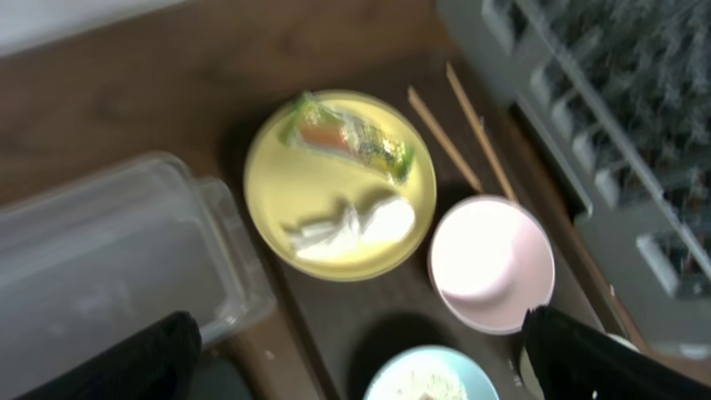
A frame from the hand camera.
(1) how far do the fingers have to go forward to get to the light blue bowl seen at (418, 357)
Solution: 15.2 centimetres
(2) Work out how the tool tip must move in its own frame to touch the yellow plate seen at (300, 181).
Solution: left 5.8 centimetres / down 7.1 centimetres / forward 26.5 centimetres
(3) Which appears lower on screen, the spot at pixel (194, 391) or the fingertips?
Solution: the spot at pixel (194, 391)
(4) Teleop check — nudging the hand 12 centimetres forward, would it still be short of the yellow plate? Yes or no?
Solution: yes
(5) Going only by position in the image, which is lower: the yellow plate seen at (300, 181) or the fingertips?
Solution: the fingertips
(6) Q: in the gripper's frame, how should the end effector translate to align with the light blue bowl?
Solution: right 5.3 centimetres / down 19.0 centimetres
